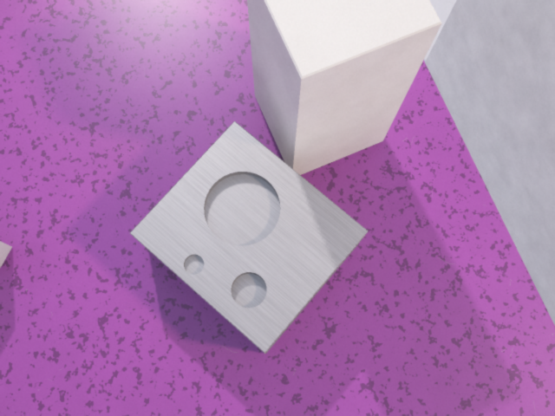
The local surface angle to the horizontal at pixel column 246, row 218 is 0 degrees.
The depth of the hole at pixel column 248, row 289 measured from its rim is 6 mm.
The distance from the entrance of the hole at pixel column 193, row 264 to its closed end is 3 mm.
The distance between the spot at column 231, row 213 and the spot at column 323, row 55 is 128 mm.
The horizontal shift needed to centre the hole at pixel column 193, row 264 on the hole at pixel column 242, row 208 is 43 mm.
